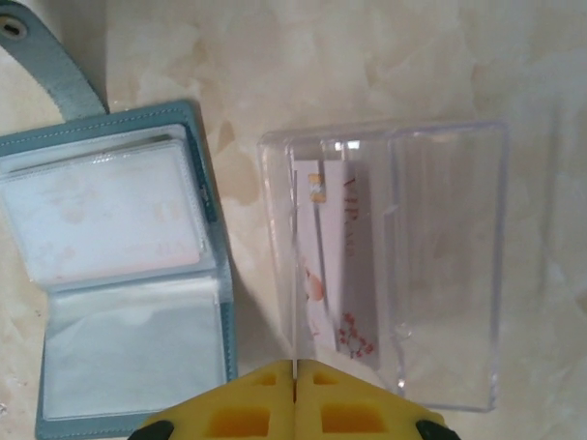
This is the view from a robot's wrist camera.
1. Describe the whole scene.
A blue-green wallet with clear plastic sleeves lies open on the left of a beige, marble-patterned surface. To its right is a clear plastic box with a pale card printed with a red floral design in it. The yellow jaws of a gripper come in from the bottom edge.
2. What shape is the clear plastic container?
Rectangular
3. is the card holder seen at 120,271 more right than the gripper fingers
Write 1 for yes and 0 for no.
0
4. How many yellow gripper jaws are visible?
Two
